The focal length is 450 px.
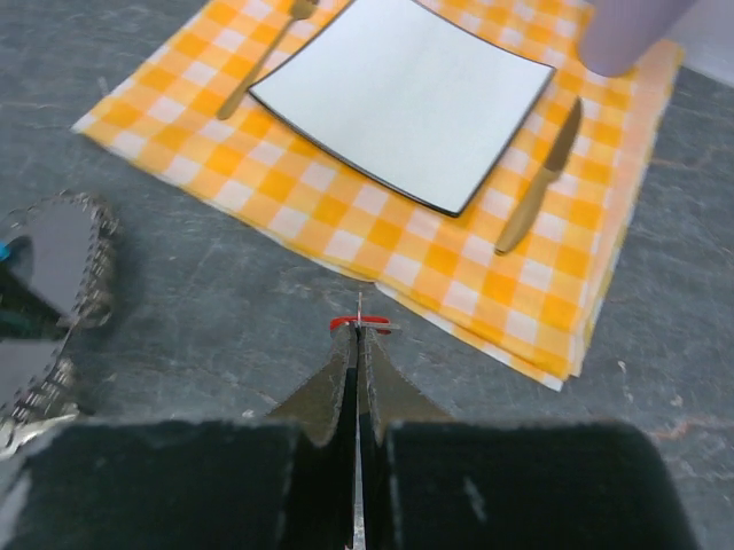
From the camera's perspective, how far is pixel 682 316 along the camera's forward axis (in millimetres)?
373

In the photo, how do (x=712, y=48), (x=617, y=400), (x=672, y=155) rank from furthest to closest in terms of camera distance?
(x=712, y=48) → (x=672, y=155) → (x=617, y=400)

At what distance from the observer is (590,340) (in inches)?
13.95

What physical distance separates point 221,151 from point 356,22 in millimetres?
196

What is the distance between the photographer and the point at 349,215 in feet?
1.209

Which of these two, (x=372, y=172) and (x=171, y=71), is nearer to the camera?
(x=372, y=172)

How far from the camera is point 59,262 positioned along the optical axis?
0.310 m

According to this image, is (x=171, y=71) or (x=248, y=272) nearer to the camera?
(x=248, y=272)

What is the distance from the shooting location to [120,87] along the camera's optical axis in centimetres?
39.7

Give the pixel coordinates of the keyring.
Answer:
[71,266]

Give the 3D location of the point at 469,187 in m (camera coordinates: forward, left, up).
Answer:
(0.375, -0.088, 0.074)

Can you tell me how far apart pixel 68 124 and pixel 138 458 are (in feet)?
1.481

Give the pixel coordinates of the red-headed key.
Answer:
(340, 322)

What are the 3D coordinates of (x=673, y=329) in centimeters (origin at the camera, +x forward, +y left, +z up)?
(36.7, -25.6, -4.4)

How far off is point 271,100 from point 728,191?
1.461 ft

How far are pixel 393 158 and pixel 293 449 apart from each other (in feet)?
1.210

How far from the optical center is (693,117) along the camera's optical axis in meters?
0.469

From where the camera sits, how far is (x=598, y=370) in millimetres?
346

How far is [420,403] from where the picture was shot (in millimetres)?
85
